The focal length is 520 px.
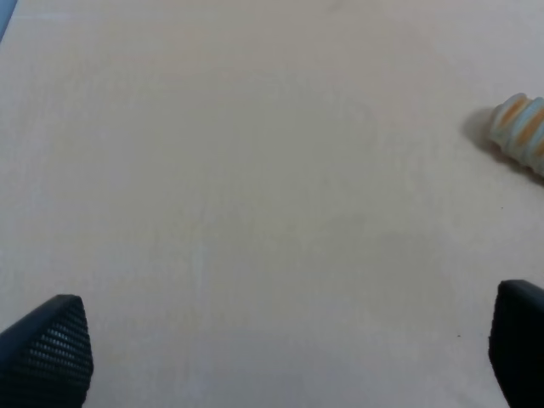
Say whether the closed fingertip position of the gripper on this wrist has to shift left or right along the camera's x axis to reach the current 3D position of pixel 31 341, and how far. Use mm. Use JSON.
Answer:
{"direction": "left", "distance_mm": 50}

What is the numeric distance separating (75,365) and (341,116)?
396 millimetres

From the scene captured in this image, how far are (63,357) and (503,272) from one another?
35.9cm

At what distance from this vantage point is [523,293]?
0.11 meters

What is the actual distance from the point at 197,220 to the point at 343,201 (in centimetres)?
12.1

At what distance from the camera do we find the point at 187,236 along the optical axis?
409 millimetres

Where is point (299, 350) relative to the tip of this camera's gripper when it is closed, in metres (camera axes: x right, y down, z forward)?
(0.014, 0.073, 0.241)

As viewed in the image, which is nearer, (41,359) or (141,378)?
(41,359)

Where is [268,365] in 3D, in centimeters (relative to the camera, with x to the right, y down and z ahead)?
(-0.4, 11.0, 35.5)

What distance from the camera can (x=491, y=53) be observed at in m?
0.53

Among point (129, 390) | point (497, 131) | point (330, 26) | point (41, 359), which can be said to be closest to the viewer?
point (41, 359)

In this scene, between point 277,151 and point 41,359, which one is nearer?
point 41,359

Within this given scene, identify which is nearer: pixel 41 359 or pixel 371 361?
pixel 41 359

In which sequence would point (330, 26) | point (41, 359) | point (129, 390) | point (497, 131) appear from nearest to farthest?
point (41, 359)
point (129, 390)
point (497, 131)
point (330, 26)

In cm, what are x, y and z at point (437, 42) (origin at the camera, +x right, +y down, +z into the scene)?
(16.8, -16.8, 53.9)

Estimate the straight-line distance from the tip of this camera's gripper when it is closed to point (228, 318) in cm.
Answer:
26.1

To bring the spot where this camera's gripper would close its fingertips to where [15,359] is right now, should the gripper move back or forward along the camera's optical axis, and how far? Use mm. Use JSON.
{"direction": "back", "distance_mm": 26}

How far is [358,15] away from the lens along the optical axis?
0.56 m

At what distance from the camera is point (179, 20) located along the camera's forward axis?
55.0cm

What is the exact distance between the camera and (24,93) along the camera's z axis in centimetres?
48.9

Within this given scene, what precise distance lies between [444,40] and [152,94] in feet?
0.99

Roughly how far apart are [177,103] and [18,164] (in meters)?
0.15

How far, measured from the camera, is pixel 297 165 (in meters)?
0.45

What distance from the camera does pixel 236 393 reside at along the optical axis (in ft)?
1.13

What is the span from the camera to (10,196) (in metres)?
0.43

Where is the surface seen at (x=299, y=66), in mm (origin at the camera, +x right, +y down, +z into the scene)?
(25, -138, 516)

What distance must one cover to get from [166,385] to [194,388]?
1.9 centimetres
